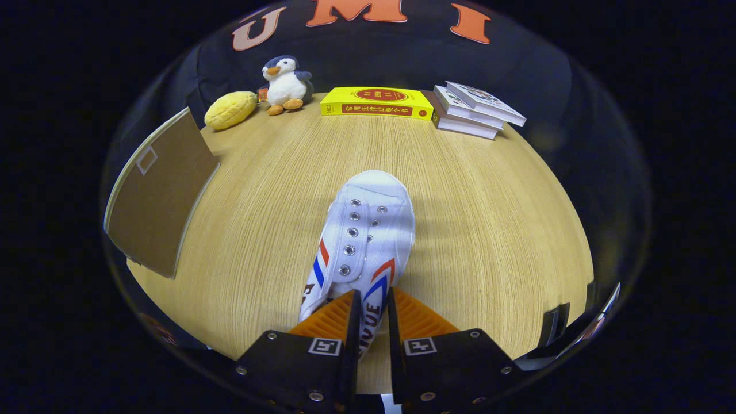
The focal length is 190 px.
- the thick yellow book at column 376, row 102 observed depth (cm): 34.4
- dist the thick yellow book at column 376, row 102 to the desk at column 489, row 218 (cm): 34.5
- Euclidean distance point column 388, row 286 to the penguin plush at column 286, row 83 (cm): 55.0
- camera depth of the penguin plush at column 286, row 83 (cm): 33.3
